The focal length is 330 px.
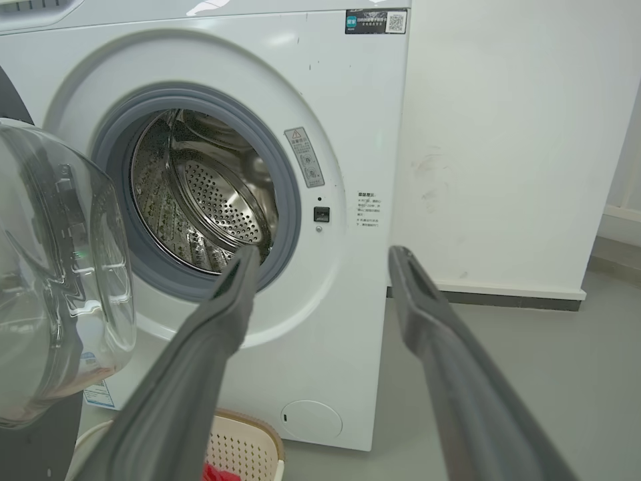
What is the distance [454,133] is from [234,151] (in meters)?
0.618

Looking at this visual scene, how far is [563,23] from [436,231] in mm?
629

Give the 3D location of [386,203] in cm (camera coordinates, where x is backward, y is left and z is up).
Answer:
(-43.4, -8.5, 4.9)

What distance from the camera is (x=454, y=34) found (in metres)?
0.851

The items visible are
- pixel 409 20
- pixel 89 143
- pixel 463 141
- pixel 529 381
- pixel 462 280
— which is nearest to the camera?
pixel 409 20

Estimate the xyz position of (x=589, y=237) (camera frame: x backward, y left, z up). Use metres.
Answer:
(-1.009, -0.831, 0.009)

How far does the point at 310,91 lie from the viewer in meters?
0.396

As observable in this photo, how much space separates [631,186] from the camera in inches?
45.74

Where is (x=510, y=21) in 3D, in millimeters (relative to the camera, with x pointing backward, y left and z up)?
(-823, -485, 561)

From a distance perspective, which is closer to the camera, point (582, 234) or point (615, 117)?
point (615, 117)

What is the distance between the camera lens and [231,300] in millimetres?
88

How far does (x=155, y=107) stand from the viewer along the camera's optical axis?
1.470 feet

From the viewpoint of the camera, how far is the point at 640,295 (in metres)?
1.172

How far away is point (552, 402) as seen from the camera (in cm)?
75.1

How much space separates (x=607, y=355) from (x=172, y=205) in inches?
49.03

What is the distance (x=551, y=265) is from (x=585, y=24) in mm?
678

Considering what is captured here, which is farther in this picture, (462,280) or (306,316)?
(462,280)

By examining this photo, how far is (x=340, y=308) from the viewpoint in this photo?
0.506 metres

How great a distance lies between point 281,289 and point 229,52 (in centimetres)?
34.1

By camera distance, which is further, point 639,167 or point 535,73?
point 639,167

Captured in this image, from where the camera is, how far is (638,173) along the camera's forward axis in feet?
3.751

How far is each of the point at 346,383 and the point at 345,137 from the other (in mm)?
402

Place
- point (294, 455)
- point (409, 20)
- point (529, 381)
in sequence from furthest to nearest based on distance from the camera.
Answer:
point (529, 381), point (294, 455), point (409, 20)
